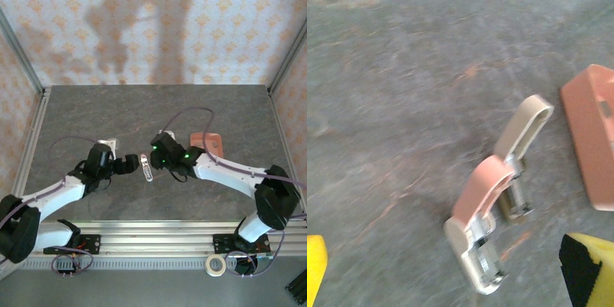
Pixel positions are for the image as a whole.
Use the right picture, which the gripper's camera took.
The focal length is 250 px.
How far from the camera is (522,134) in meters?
0.20

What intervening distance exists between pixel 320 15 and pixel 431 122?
11.8 cm

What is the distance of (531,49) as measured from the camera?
0.34m

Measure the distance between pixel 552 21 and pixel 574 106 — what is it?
159mm

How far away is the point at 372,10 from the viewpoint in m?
0.21

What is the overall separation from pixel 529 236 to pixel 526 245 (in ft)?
0.03

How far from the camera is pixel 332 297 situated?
13.9 cm

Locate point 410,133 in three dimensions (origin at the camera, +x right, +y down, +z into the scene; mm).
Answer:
(-40, -16, 198)

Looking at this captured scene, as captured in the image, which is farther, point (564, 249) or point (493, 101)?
point (493, 101)

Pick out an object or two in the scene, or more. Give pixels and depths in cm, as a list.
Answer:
- salmon tray [595,160]: 30.1 cm
- staples [606,107]: 40.1 cm

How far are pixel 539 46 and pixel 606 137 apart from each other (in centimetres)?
15.2

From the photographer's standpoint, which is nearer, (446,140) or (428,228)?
(428,228)

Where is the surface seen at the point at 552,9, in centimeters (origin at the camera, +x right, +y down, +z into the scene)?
(14.5, -22.7, 40.8)

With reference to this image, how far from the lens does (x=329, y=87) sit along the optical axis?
17.1 cm

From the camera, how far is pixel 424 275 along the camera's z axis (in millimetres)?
174

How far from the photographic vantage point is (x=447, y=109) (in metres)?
0.23

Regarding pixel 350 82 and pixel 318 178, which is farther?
pixel 350 82

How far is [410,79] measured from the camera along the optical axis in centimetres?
21.4
